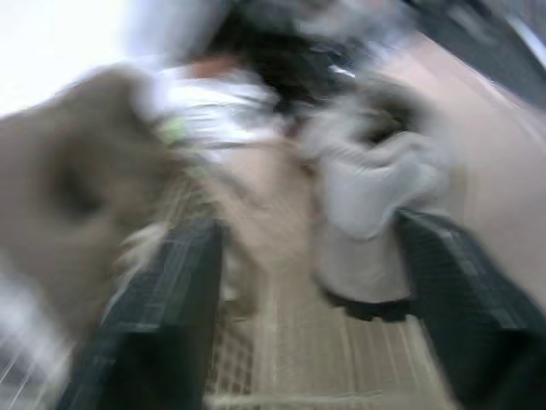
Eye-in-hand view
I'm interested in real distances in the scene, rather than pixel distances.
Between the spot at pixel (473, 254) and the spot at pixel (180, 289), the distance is 0.059 m.
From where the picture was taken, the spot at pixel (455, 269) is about 0.069 m away.
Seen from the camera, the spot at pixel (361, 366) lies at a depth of 0.259 m.
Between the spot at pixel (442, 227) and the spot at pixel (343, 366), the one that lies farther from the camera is the spot at pixel (343, 366).
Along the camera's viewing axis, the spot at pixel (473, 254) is 0.070 m out.
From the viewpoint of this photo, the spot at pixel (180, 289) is 0.063 m away.
